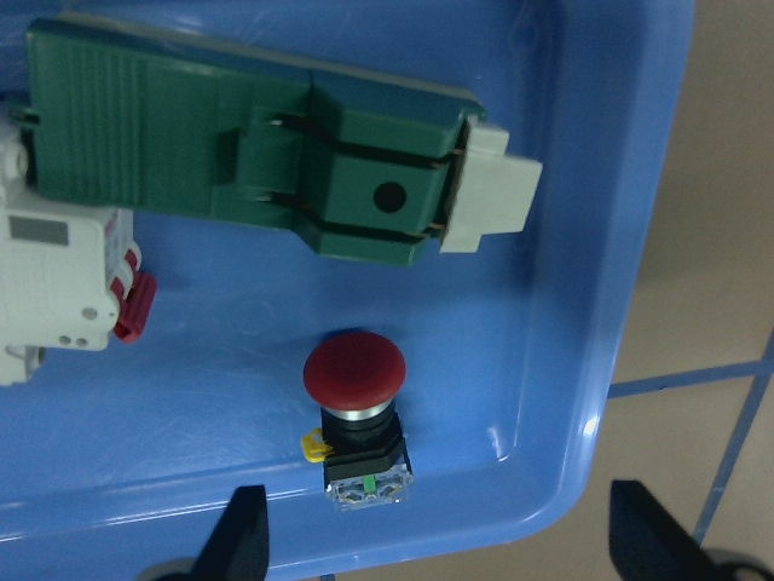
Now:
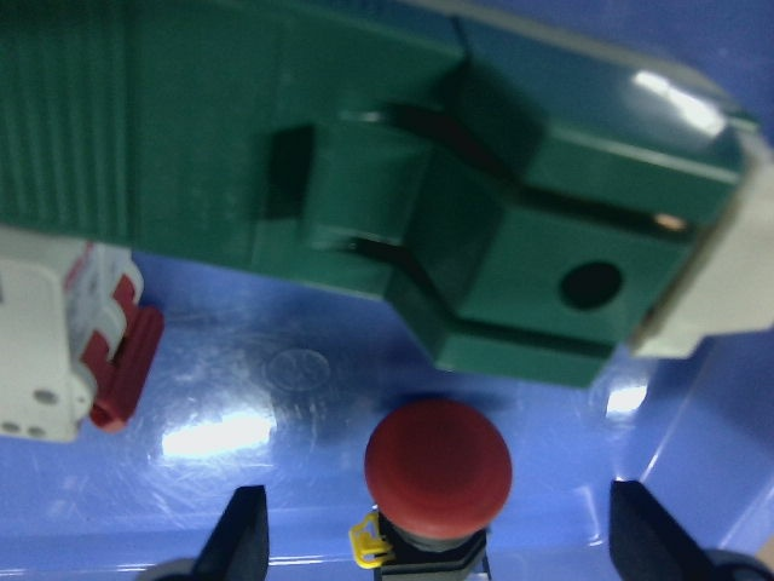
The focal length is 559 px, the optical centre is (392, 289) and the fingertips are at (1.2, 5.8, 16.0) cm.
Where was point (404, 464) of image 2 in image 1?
[329, 369]
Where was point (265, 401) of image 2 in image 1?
[231, 343]
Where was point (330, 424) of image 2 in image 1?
[280, 361]
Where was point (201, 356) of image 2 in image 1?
[183, 311]
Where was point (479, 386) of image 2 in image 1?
[382, 320]
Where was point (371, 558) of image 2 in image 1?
[318, 455]
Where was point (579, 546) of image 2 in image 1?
[490, 463]
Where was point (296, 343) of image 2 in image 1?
[249, 294]
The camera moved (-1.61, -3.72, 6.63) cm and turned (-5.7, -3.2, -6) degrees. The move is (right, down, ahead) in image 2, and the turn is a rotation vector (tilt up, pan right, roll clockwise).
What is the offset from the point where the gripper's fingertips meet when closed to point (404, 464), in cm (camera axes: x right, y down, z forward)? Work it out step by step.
Match in image 1: (329, 369)
Lens distortion: small
With the camera's turn undone = (329, 369) rotated by (5.7, 3.2, 6) degrees = (356, 307)
Parallax in y = 307 - 464 = -157 px
Pixels from centre = 307 - 289 = 18 px
Depth = (focal length · move down - pixels from centre · move ahead) / parallax = (559 · (-3.72) - 18 · 6.63) / (-157) = (-2079.48 - 119.34) / (-157) = -2198.82 / (-157) = 14.0 cm
Right of the camera = (x - centre x) · depth / focal length = (404 - 392) · 14.0 / 559 = 0.3 cm
Down from the camera = (y - centre y) · depth / focal length = (464 - 289) · 14.0 / 559 = 4.4 cm
From the fingertips = (right, down, depth) - fingertips = (0.3, 4.4, 14.0) - (1.2, 5.8, 16.0) = (-0.9, -1.4, -2.0) cm
Between the fingers? maybe
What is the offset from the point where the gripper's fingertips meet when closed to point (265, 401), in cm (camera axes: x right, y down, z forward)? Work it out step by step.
Match in image 1: (231, 343)
Lens distortion: small
With the camera's turn undone = (231, 343) rotated by (5.7, 3.2, 6) degrees = (263, 272)
Parallax in y = 272 - 401 = -129 px
Pixels from centre = 272 - 289 = -17 px
Depth = (focal length · move down - pixels from centre · move ahead) / parallax = (559 · (-3.72) - (-17) · 6.63) / (-129) = (-2079.48 - (-112.71)) / (-129) = -1966.77 / (-129) = 15.2 cm
Right of the camera = (x - centre x) · depth / focal length = (265 - 392) · 15.2 / 559 = -3.5 cm
Down from the camera = (y - centre y) · depth / focal length = (401 - 289) · 15.2 / 559 = 3.0 cm
From the fingertips = (right, down, depth) - fingertips = (-3.5, 3.0, 15.2) - (1.2, 5.8, 16.0) = (-4.7, -2.8, -0.8) cm
Between the fingers? no
